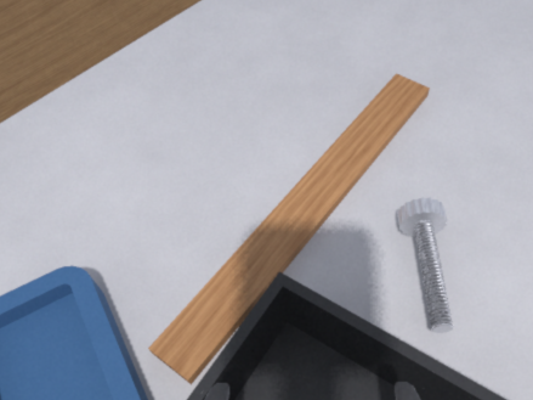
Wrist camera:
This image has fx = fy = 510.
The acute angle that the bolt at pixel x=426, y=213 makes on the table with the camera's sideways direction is 89°.
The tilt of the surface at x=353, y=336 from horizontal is 90°.
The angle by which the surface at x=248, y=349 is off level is 90°.
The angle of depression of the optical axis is 54°.
